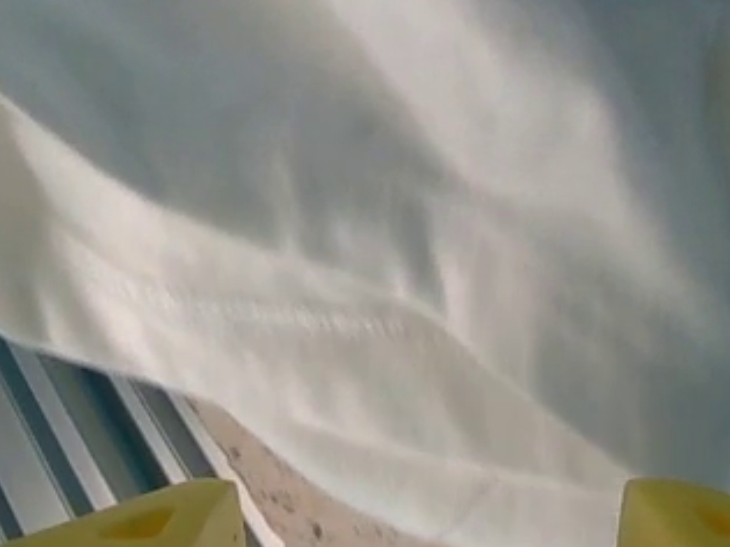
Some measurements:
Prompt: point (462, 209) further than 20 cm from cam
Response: no

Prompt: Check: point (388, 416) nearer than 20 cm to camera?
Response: yes

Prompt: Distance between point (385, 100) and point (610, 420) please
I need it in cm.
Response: 5.4 cm

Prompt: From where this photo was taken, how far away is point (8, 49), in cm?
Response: 11.4 cm

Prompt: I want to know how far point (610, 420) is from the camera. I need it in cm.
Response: 12.6 cm

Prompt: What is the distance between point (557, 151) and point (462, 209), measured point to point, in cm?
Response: 1.6 cm

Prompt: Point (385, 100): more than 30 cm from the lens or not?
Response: no

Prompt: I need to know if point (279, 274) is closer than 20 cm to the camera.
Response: yes

